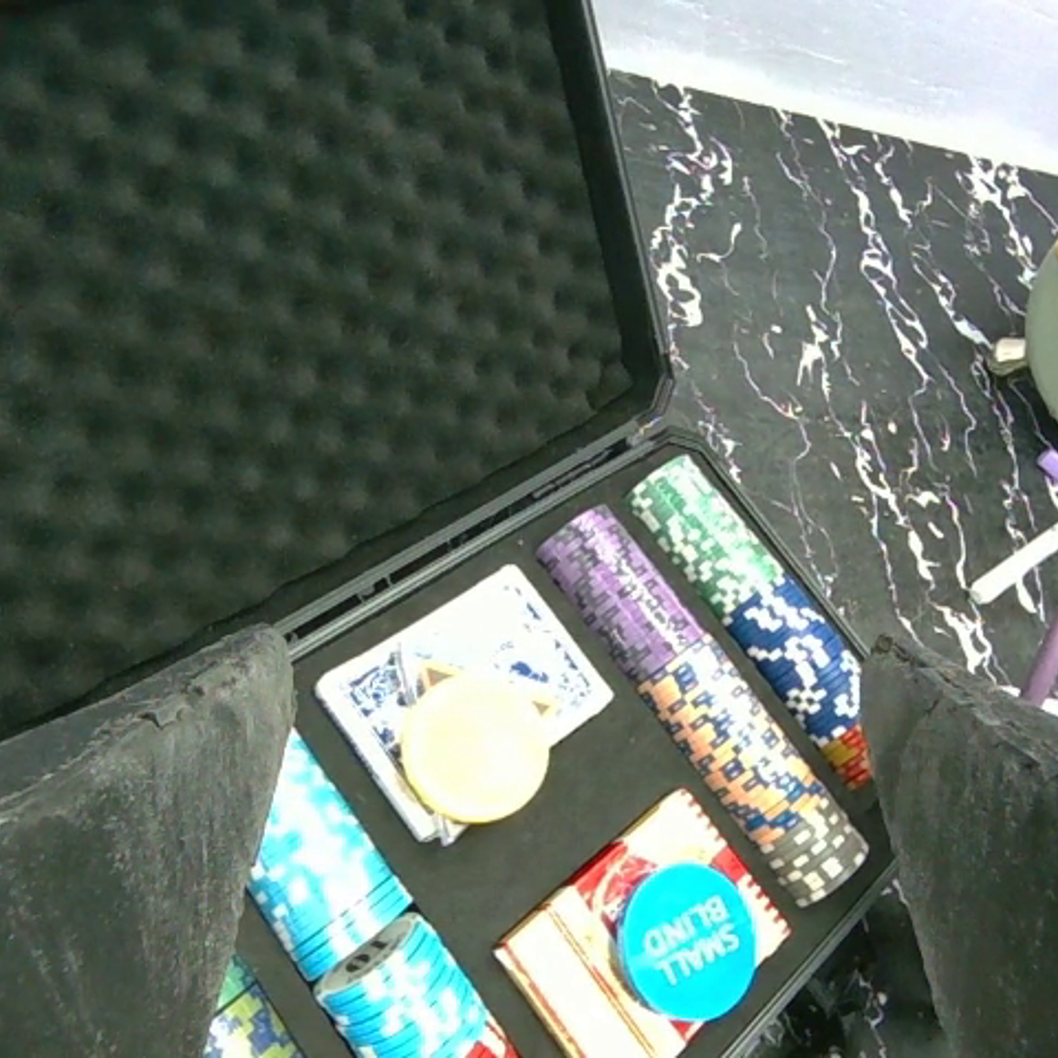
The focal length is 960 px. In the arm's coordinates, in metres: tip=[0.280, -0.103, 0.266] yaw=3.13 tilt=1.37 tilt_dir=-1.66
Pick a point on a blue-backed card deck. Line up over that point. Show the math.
Blue-backed card deck: pixel (492, 633)
Where the gripper would land: (368, 846)
Gap right in the image ≈ 0.038 m
Gap up in the image ≈ 0.080 m
Image right, in the arm's axes = (cos(yaw), sin(yaw)) = (cos(3.13), sin(3.13)) = (-1.000, 0.012)
Image up, in the arm's axes = (-sin(yaw), cos(yaw)) = (-0.012, -1.000)
Move = gap right × image right + gap up × image up = 0.038 × (-1.000, 0.012) + 0.080 × (-0.012, -1.000) = (-0.039, -0.080) m
Goal = tip + move = (0.280, -0.103) + (-0.039, -0.080) = (0.241, -0.183) m
Distance to move = √((-0.039)² + (-0.080)²) = 0.089 m
Lined up before the move (within 0.02 m)? 0.089 ≥ 0.02, so no
